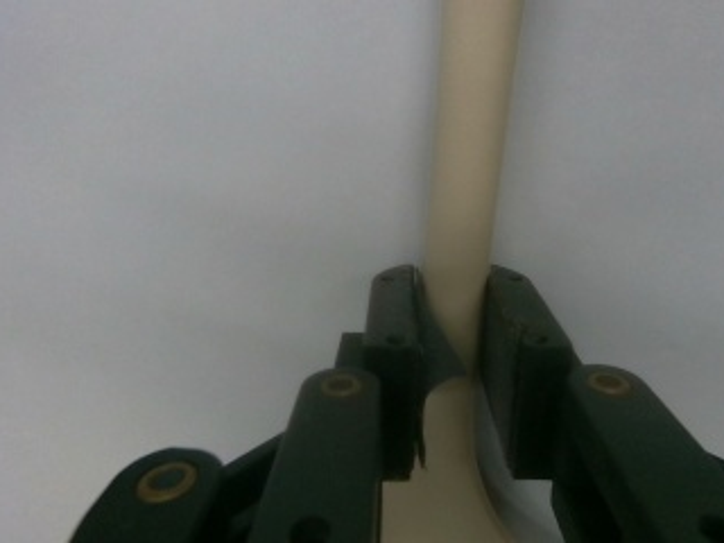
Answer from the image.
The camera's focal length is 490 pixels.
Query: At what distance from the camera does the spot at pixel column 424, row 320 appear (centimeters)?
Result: 9.3 cm
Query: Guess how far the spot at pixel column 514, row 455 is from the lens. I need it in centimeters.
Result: 7.7 cm
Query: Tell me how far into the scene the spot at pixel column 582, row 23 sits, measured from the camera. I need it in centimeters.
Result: 10.7 cm
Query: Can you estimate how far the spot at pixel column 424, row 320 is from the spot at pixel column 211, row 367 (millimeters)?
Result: 66 mm
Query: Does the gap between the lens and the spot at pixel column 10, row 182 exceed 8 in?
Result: no
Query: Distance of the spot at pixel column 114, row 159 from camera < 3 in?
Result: no
